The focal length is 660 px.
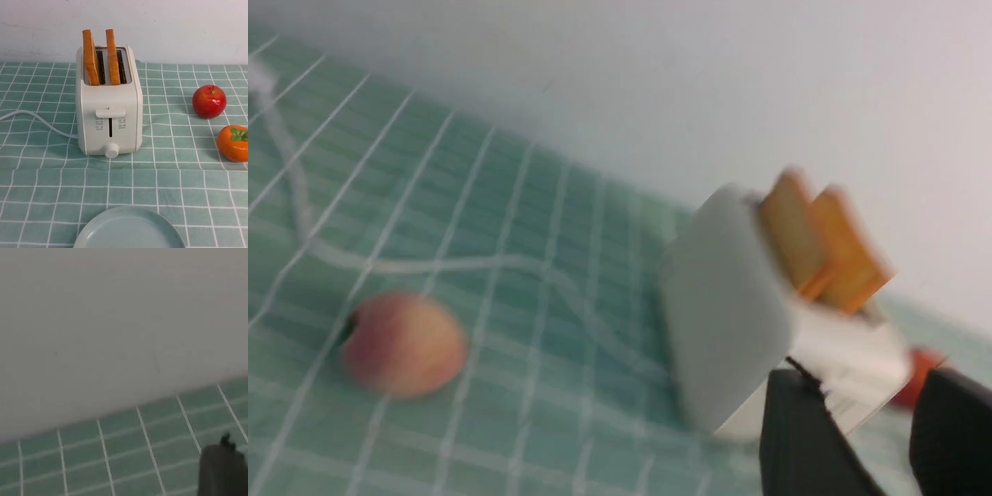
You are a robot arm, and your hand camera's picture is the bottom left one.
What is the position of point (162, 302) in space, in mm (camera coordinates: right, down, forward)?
(37, -67, 639)

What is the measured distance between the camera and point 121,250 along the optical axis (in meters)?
0.599

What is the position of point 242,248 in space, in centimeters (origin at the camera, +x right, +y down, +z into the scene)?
(10.7, -11.3, 62.0)

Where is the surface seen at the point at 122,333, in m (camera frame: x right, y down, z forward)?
(-0.002, -0.038, 0.652)

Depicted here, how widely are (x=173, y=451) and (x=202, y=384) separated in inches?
3.69

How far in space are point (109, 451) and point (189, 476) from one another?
3.54 inches

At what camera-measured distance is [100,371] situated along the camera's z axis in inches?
26.55

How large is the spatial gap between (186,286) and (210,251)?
0.040 meters

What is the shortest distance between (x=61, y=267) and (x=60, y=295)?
0.096 ft

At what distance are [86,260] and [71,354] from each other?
4.10 inches

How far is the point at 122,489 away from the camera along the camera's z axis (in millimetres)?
617

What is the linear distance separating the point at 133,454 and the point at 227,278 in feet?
0.624

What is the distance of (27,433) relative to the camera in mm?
705

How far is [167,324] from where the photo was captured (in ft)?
2.148

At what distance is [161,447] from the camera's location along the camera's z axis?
2.139 feet

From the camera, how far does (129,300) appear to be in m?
0.633

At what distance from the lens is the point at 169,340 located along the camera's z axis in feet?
2.185

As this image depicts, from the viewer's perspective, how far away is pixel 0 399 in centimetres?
67.5

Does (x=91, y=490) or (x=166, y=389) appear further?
(x=166, y=389)
